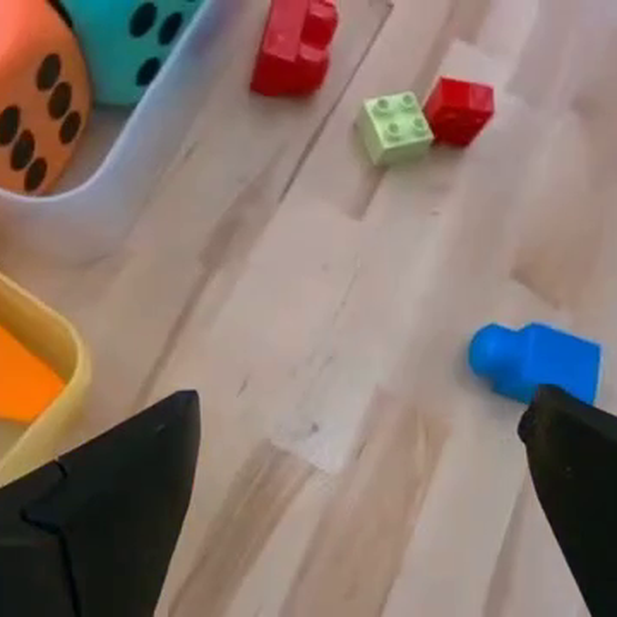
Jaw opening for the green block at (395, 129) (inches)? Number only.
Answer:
1.4
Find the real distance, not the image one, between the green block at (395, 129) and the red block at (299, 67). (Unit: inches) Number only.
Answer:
2.4
